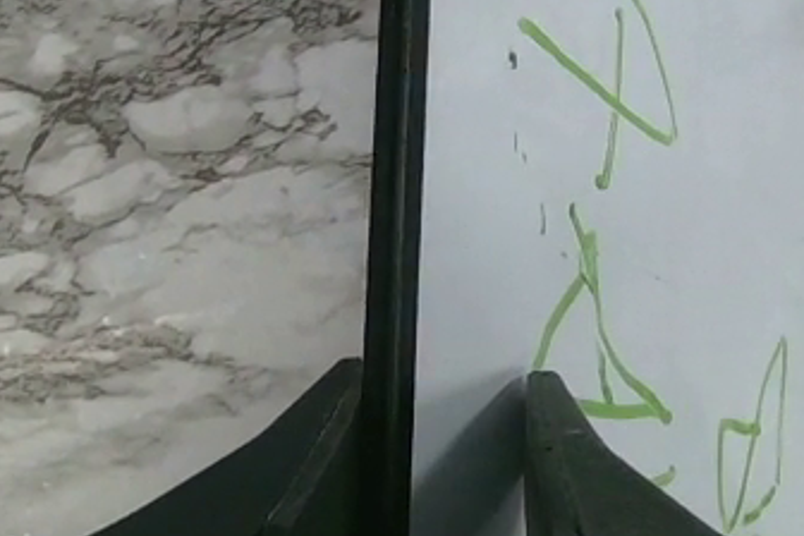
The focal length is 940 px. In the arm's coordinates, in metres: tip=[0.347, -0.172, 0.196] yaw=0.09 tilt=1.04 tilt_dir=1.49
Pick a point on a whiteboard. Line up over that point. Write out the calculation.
Whiteboard: at (668, 211)
Going straight down, the gripper lands at: (440, 394)
Error right in the picture: about 0.058 m
Error up in the picture: about 0.040 m
Picture right, in the arm's axes = (cos(yaw), sin(yaw)) = (cos(0.09), sin(0.09)) = (0.996, 0.090)
Picture up, in the arm's axes = (-sin(yaw), cos(yaw)) = (-0.090, 0.996)
Move = error right * picture right + error up * picture up = 0.058 * (0.996, 0.090) + 0.040 * (-0.090, 0.996) = (0.054, 0.045) m
Goal = tip + move = (0.347, -0.172) + (0.054, 0.045) = (0.401, -0.127) m
Distance to move = sqrt(0.054^2 + 0.045^2) = 0.070 m
Lined up already (within 0.02 m)? 0.070 >= 0.02, so no
